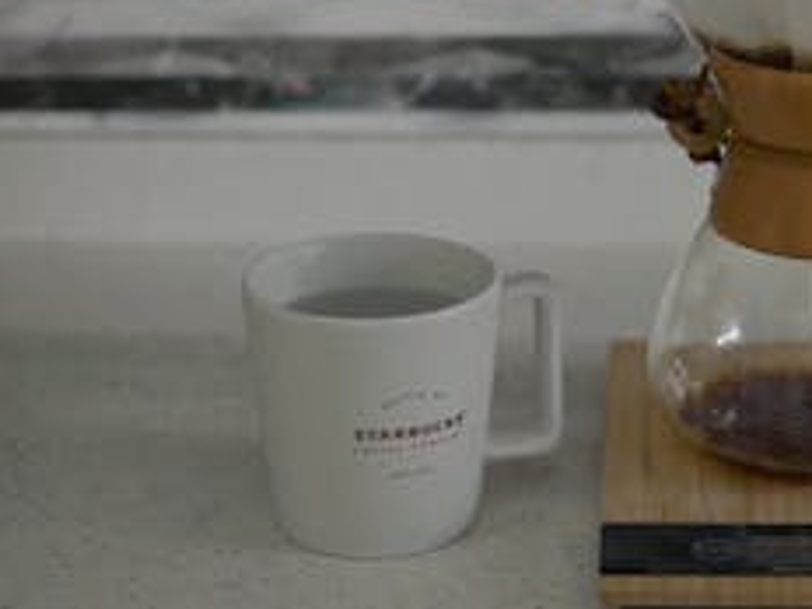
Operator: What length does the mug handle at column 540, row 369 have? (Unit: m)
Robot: 0.07 m
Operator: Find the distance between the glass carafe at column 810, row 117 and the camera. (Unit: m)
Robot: 1.27 m
